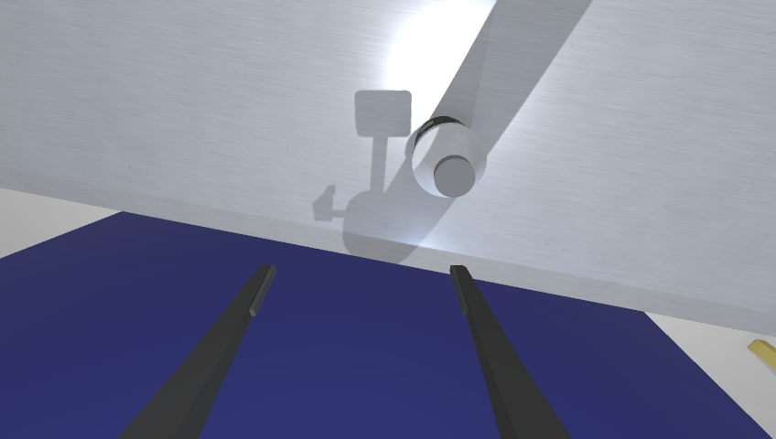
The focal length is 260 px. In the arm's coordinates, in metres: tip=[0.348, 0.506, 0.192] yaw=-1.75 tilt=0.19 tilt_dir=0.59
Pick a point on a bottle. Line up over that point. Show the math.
Bottle: pixel (451, 167)
Going straight down, the gripper lands at: (399, 163)
Error right in the picture ~ 0.050 m
Error up in the picture ~ 0.039 m
Picture right, in the arm's axes = (cos(yaw), sin(yaw)) = (cos(-1.75), sin(-1.75)) = (-0.178, -0.984)
Picture up, in the arm's axes = (-sin(yaw), cos(yaw)) = (0.984, -0.178)
Move = error right * picture right + error up * picture up = 0.050 * (-0.178, -0.984) + 0.039 * (0.984, -0.178) = (0.029, -0.056) m
New position = tip + move = (0.348, 0.506) + (0.029, -0.056) = (0.377, 0.450) m
Length of the move = sqrt(0.029**2 + (-0.056)**2) = 0.063 m
Lined up to begin with (within 0.02 m)? 0.063 >= 0.02, so no
